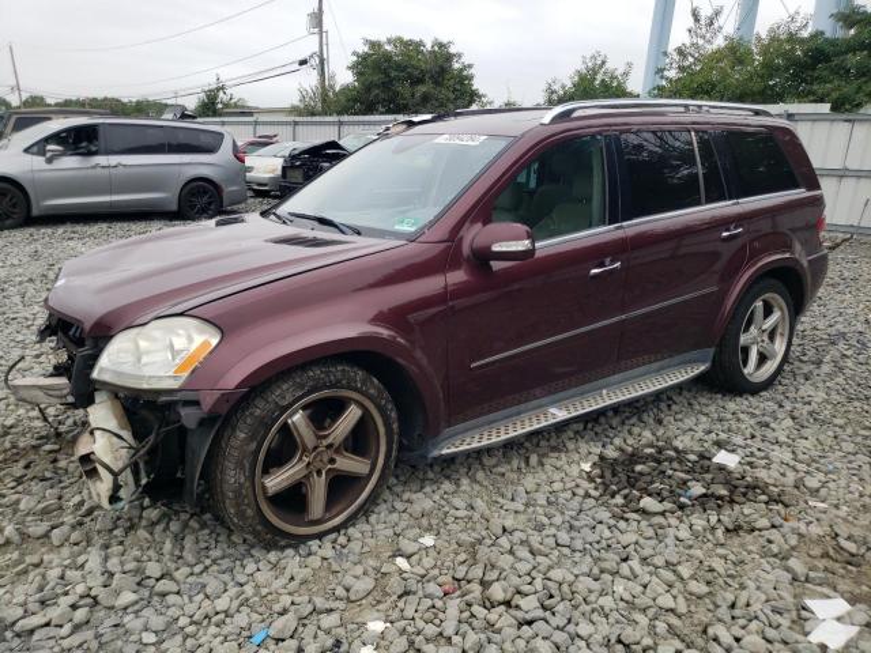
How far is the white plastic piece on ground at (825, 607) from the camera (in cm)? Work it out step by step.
Edge pixels: (807, 609), (851, 607)
Actual span ≈ 16.1 cm
Span in the image = sqrt((851 - 807)^2 + (609 - 607)^2) = 44 px
Focal length ≈ 660 px
Distance from the camera = focal length * actual span / span in the image = 660 * 16.1 / 44 = 241.5 cm
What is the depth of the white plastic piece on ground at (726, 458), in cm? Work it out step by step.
Edge pixels: (715, 454), (738, 464)
Actual span ≈ 13.4 cm
Span in the image = sqrt((738 - 715)^2 + (464 - 454)^2) = 25 px
Distance from the camera = focal length * actual span / span in the image = 660 * 13.4 / 25 = 353.8 cm
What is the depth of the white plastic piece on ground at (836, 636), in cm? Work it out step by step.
Edge pixels: (807, 638), (859, 628)
Actual span ≈ 18.5 cm
Span in the image = sqrt((859 - 807)^2 + (638 - 628)^2) = 53 px
Distance from the camera = focal length * actual span / span in the image = 660 * 18.5 / 53 = 230.4 cm
